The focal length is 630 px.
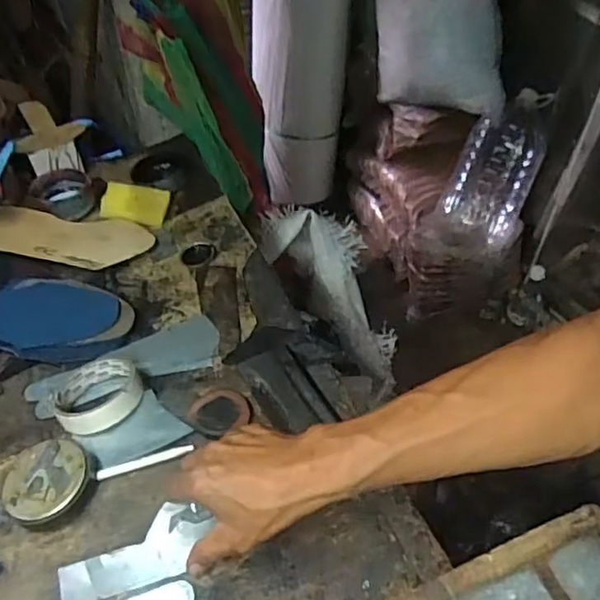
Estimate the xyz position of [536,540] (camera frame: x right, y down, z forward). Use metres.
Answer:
(0.168, 0.171, 0.448)

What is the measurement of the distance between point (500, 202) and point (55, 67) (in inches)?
43.03

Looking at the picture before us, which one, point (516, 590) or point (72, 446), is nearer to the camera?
point (516, 590)

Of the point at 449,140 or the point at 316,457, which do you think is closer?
the point at 316,457

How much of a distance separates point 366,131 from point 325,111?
151 millimetres

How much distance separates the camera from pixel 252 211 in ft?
3.162

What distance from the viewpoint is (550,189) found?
1.643m

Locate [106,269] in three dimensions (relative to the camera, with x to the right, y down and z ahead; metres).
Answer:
(-0.232, -0.036, 0.757)

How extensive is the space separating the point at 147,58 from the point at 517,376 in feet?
2.072

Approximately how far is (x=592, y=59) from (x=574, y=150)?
0.211m

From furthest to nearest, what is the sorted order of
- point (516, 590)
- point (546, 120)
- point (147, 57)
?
1. point (546, 120)
2. point (147, 57)
3. point (516, 590)

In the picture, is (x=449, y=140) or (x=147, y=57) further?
(x=449, y=140)

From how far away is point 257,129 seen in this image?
95.9cm

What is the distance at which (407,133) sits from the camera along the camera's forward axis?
1800 mm

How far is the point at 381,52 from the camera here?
1.717 metres

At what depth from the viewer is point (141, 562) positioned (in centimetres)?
50.7

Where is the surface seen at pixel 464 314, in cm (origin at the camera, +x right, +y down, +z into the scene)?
(44.3, 3.9, 169.9)

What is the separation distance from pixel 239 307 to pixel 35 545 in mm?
304

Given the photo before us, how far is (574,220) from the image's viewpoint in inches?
64.69

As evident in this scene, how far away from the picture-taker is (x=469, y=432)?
1.358 feet

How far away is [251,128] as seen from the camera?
0.941m

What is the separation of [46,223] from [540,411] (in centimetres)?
62.8

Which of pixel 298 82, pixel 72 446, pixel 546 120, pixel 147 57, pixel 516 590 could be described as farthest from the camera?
pixel 298 82
